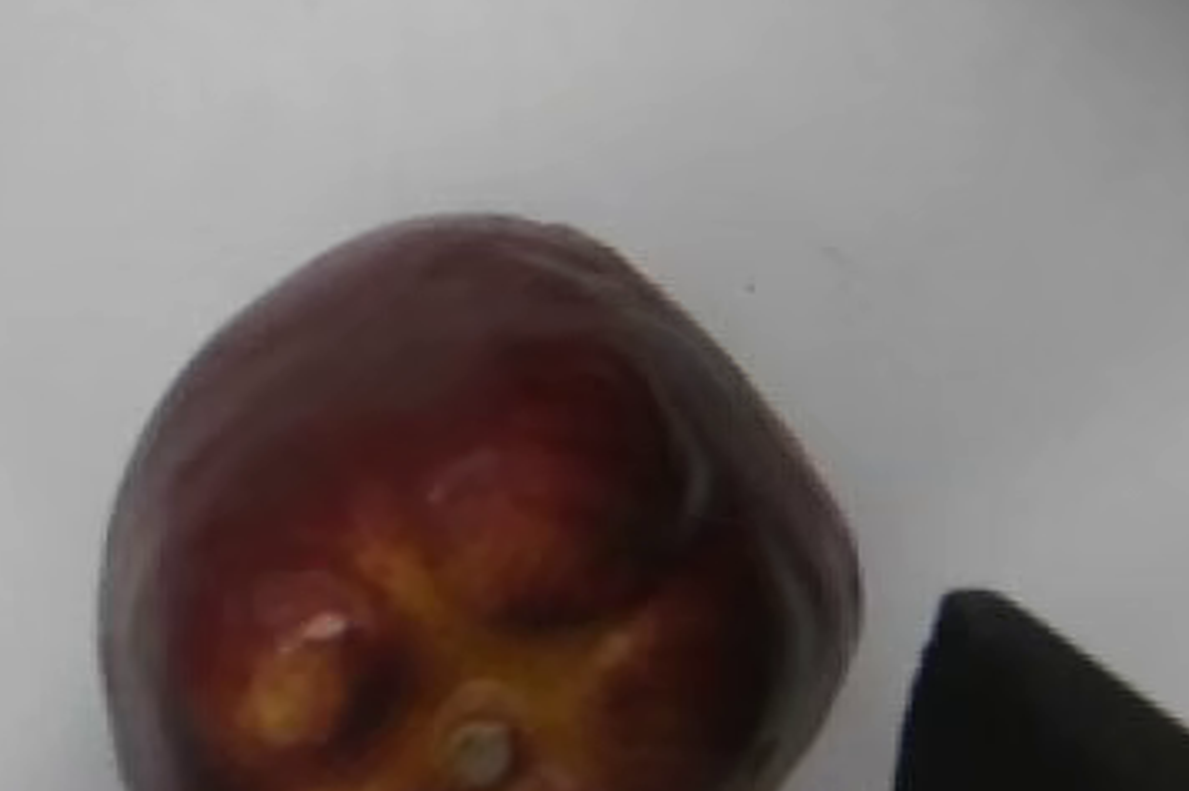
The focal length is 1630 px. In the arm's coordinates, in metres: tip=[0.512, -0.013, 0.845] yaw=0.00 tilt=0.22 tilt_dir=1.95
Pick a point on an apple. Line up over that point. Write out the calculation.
Apple: at (475, 599)
Where the gripper would land: (425, 743)
Offset right in the picture ≈ 0.004 m
Offset up in the picture ≈ 0.013 m
Picture right, in the arm's axes = (cos(yaw), sin(yaw)) = (cos(0.00), sin(0.00)) = (1.000, 0.000)
Picture up, in the arm's axes = (-sin(yaw), cos(yaw)) = (0.000, 1.000)
Move = offset right · picture right + offset up · picture up = 0.004 · (1.000, 0.000) + 0.013 · (0.000, 1.000) = (0.004, 0.013) m
New position = tip + move = (0.512, -0.013) + (0.004, 0.013) = (0.516, 0.000) m
Length of the move = √(0.004² + 0.013²) = 0.014 m
Lined up before the move (within 0.02 m)? 0.014 < 0.02, so yes
